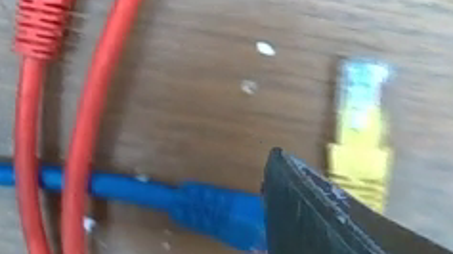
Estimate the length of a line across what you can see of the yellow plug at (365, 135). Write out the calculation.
Real size ≈ 1.2 cm
Opposite edges: (337, 135), (387, 135)
Size in the image = 387 - 337 = 50 px
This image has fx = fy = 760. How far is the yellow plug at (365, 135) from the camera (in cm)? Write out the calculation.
Depth = focal length × real size / size in the image = 760 × 1.2 / 50 = 18.2 cm
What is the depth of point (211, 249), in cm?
20.1
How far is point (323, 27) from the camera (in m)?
0.192
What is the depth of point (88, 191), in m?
0.199
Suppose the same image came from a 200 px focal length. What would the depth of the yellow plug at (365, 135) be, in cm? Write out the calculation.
Depth = focal length × real size / size in the image = 200 × 1.2 / 50 = 4.8 cm
